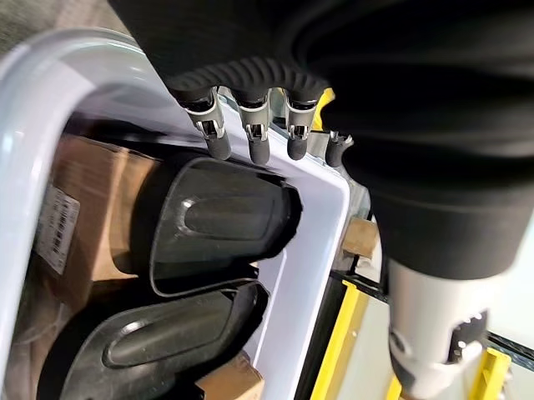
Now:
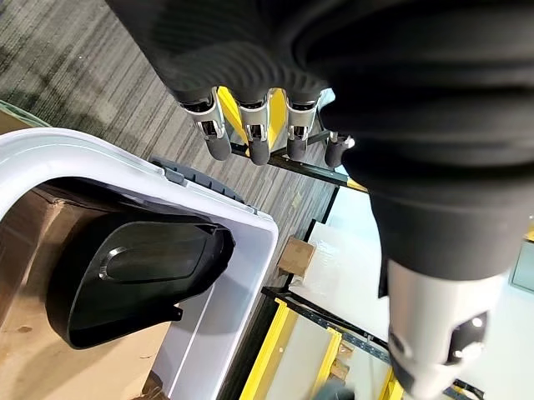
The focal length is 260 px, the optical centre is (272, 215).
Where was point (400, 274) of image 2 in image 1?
on the gripper
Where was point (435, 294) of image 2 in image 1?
on the gripper
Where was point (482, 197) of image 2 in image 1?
on the gripper
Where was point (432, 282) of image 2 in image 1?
on the gripper
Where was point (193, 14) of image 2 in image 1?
on the gripper
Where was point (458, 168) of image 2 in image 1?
on the gripper
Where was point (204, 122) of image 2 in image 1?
on the gripper
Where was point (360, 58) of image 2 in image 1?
on the gripper
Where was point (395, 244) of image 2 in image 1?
on the gripper
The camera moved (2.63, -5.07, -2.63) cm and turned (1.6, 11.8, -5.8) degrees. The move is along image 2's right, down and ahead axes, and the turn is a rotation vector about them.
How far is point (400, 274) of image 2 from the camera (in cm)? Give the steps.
In image 1: it moves with the camera, so can't triangulate
Estimated depth ≈ 7.9 cm
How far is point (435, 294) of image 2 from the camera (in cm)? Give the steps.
In image 1: it moves with the camera, so can't triangulate
Estimated depth ≈ 7.1 cm
